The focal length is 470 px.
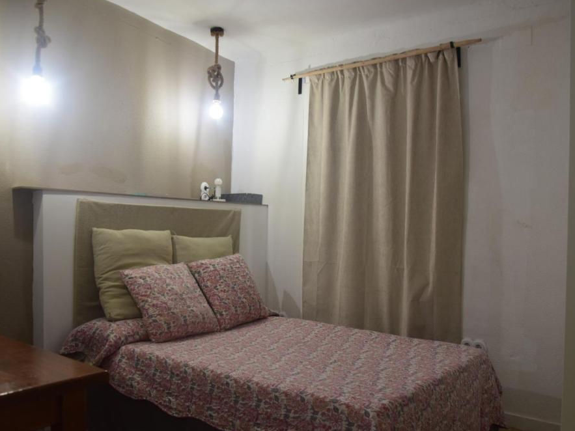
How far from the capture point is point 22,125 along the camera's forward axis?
255cm

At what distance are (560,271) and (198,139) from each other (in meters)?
2.59

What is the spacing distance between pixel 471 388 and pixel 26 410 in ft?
5.70

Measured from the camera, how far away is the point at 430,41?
124 inches

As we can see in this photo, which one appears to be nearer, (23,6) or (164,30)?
(23,6)

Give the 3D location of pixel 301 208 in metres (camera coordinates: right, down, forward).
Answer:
(0.11, -0.05, 3.65)

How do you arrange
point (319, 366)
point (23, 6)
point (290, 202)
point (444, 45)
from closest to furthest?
1. point (319, 366)
2. point (23, 6)
3. point (444, 45)
4. point (290, 202)

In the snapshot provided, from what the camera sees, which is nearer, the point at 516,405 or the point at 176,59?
the point at 516,405

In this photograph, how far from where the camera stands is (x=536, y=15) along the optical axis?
2777 millimetres

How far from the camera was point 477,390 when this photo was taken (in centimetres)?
214

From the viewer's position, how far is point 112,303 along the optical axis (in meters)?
2.49

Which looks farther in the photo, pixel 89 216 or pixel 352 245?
pixel 352 245

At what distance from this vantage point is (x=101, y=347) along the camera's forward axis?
2295mm

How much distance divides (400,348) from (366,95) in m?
1.75

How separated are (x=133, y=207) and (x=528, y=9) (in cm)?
260

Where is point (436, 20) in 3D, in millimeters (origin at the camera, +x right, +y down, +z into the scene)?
(978, -1280, 3127)

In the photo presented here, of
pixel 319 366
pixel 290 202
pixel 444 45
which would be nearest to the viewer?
pixel 319 366

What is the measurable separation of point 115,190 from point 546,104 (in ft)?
8.71

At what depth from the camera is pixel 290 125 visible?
3730 mm

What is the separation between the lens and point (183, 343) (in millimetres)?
2371

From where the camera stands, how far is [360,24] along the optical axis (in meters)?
3.34

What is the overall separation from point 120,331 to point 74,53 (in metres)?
1.66

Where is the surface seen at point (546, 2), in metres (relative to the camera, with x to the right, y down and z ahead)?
(1.49, -1.23, 2.75)
